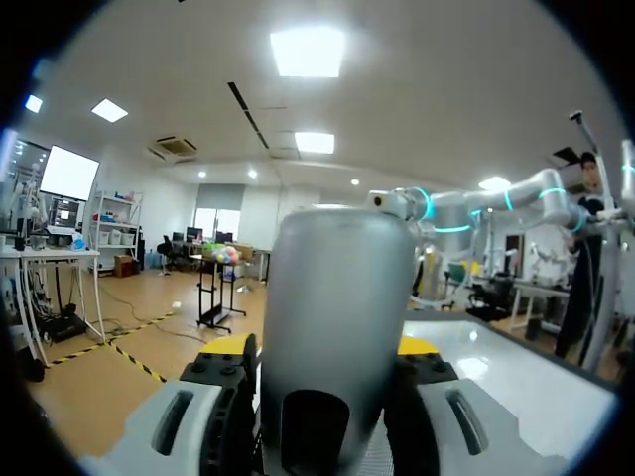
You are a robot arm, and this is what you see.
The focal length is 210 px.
I'm checking: the probe at (333,327) further than 0.11 meters from the camera? (yes/no) -> No
I'm checking: pixel (207,169) further than 5.7 meters from the camera? (yes/no) -> No
I'm checking: pixel (307,109) further than 5 meters from the camera? (yes/no) -> No
I'm checking: pixel (498,283) further than 4.9 meters from the camera? (yes/no) -> No
